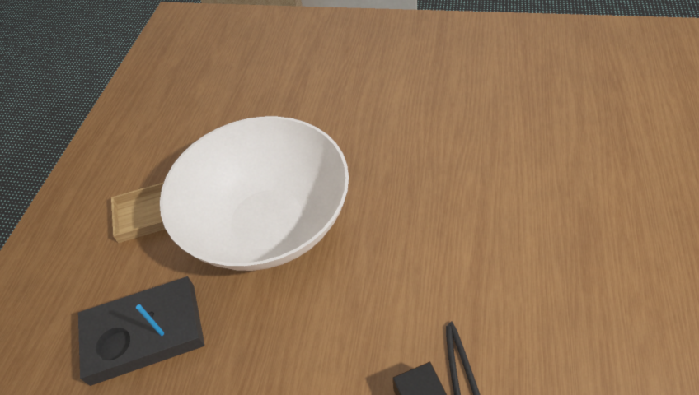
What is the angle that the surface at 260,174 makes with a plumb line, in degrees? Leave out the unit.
52

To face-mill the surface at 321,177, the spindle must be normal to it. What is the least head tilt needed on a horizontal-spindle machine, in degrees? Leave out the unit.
41

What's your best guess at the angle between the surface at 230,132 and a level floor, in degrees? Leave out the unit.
73

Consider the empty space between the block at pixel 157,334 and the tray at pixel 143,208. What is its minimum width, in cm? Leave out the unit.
8.2

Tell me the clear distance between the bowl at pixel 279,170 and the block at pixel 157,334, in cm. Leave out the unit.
2.6

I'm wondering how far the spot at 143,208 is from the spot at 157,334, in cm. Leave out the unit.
17.3

